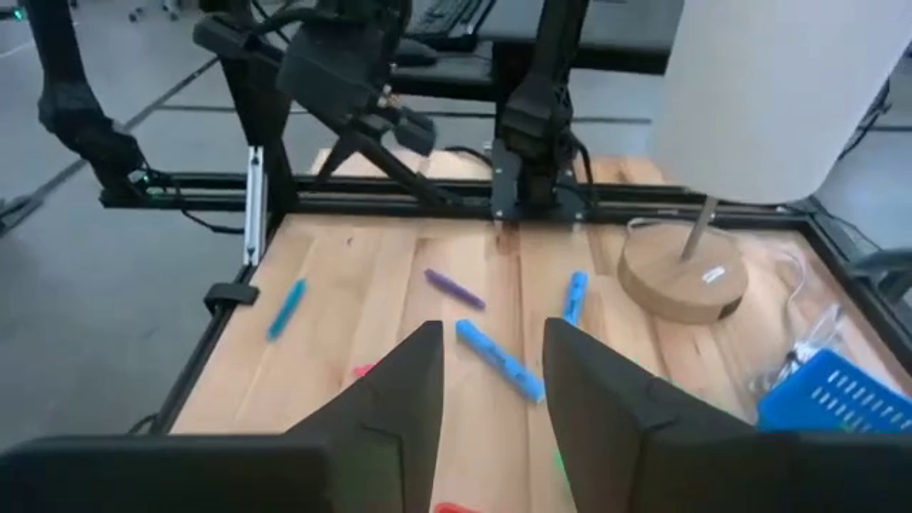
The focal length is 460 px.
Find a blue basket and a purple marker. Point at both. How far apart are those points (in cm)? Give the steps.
Blue basket: at (831, 398), depth ≈ 42.2 cm
Purple marker: at (445, 284), depth ≈ 55.8 cm
Difference across the image ≈ 37.3 cm
Depth difference = 55.8 - 42.2 = 13.6 cm
Total distance = sqrt(difference across the image^2 + depth difference^2) = sqrt(37.3^2 + 13.6^2) = 39.7 cm
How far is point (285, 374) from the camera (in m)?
0.471
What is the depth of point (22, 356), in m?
1.486
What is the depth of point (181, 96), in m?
2.932
